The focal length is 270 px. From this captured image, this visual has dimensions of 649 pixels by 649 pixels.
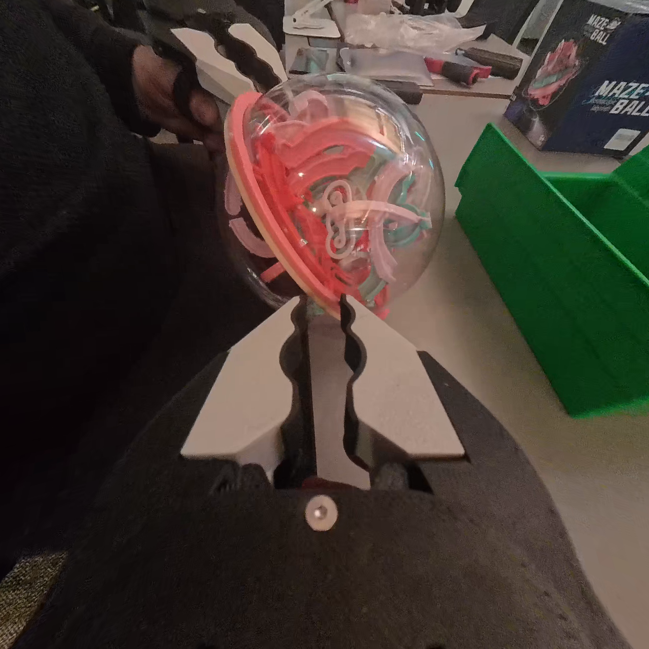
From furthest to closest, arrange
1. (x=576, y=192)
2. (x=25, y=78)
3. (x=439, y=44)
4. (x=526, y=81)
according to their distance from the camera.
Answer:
1. (x=439, y=44)
2. (x=526, y=81)
3. (x=576, y=192)
4. (x=25, y=78)

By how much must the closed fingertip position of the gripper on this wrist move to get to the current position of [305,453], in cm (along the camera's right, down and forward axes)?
(-1.4, 10.4, 3.7)

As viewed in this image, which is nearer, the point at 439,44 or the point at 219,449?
the point at 219,449

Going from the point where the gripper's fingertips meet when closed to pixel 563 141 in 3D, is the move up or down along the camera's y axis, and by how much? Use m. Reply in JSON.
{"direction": "up", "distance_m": 0.303}

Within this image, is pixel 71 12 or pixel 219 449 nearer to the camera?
pixel 219 449

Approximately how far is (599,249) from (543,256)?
0.045m

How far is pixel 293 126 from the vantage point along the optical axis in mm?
139

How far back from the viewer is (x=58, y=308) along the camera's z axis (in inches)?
6.43

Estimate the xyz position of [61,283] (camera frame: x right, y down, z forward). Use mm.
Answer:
(-156, -24, 161)

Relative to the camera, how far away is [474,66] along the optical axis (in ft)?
2.006

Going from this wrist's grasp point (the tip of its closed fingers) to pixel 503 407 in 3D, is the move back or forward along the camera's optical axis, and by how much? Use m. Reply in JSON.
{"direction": "forward", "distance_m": 0.064}

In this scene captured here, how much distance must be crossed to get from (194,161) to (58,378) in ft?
1.062

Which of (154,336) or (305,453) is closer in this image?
(305,453)

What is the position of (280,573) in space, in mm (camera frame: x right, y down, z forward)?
(-7, 39, 42)

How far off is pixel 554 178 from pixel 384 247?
341mm

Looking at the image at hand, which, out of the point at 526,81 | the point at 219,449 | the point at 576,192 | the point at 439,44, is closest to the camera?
the point at 219,449

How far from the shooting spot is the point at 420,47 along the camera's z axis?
645mm

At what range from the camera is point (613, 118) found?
446 millimetres

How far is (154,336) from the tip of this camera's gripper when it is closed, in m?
0.164

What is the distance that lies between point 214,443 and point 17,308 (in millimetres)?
163

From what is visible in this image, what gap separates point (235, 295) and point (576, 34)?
0.653 m

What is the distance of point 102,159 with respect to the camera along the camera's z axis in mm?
177

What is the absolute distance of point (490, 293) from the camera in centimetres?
28.4

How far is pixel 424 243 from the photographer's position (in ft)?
0.508

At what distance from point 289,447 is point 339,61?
2.657 feet

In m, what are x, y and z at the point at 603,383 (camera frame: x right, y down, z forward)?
(0.191, 0.040, 0.186)

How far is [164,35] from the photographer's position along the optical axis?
19.9cm
